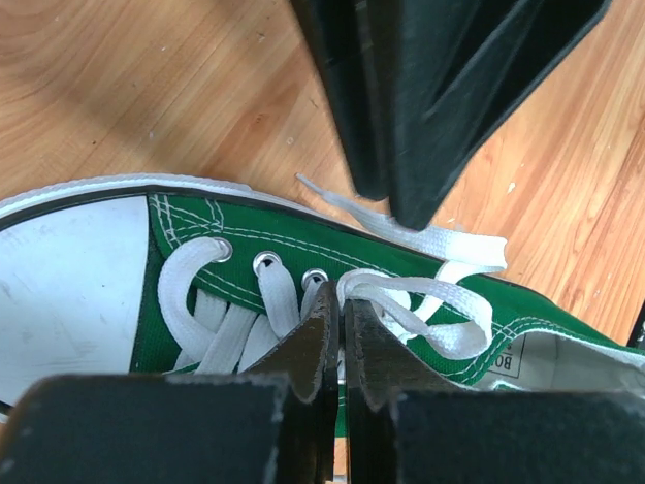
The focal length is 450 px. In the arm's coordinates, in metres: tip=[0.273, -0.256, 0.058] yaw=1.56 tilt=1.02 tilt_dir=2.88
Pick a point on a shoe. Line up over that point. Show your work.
Shoe: at (140, 272)
Going straight down, the gripper lands at: (298, 288)
Offset right in the picture ≈ -0.062 m
Offset up in the picture ≈ 0.005 m
Picture right, in the arm's axes = (cos(yaw), sin(yaw)) = (cos(1.56), sin(1.56)) = (0.011, 1.000)
Picture up, in the arm's axes = (-sin(yaw), cos(yaw)) = (-1.000, 0.011)
Move = offset right × picture right + offset up × picture up = -0.062 × (0.011, 1.000) + 0.005 × (-1.000, 0.011) = (-0.006, -0.062) m
Goal = tip + move = (0.273, -0.256) + (-0.006, -0.062) = (0.267, -0.318) m
Distance to move = √((-0.006)² + (-0.062)²) = 0.062 m
Lined up already (within 0.02 m)? 0.062 ≥ 0.02, so no
